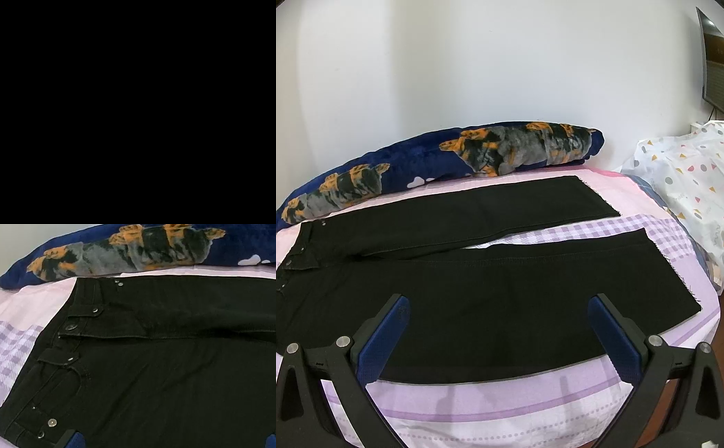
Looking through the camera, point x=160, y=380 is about 273 mm away.
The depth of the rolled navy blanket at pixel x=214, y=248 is 473 mm.
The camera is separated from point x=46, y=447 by 219 mm.
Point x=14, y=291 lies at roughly 566 mm from the camera.
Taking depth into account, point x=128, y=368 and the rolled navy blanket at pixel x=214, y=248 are 327 mm apart.
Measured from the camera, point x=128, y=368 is 292 mm away.
